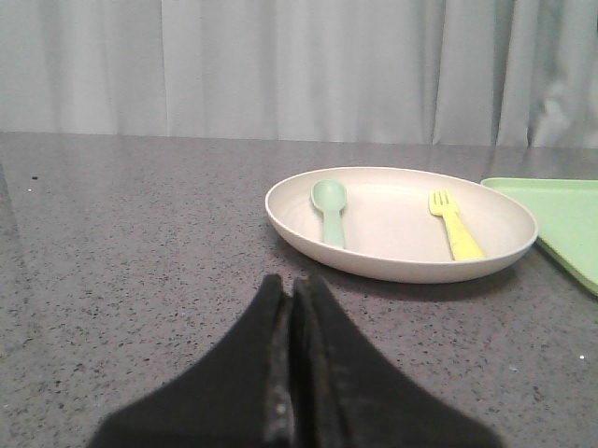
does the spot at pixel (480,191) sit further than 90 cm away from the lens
No.
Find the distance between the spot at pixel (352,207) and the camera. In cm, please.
Approximately 45.7 cm.
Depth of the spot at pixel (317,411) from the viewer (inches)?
Approximately 3.1 in.
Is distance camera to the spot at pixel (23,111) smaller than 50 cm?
No.
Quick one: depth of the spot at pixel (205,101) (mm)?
Approximately 751 mm.
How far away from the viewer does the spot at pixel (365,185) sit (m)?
Approximately 0.498 m.
